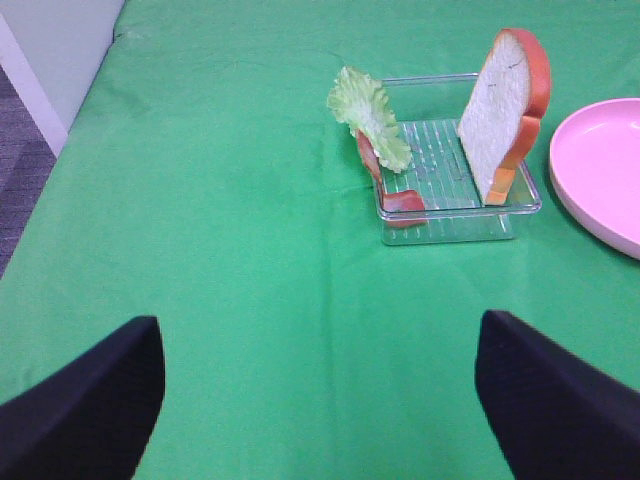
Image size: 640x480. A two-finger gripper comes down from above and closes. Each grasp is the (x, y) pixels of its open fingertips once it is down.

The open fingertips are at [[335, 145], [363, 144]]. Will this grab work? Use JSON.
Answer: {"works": false, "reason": "finger_hits_object"}

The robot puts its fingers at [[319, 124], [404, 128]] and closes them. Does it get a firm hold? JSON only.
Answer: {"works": true}

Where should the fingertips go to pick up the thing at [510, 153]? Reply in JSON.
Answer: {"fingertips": [[356, 181], [385, 179]]}

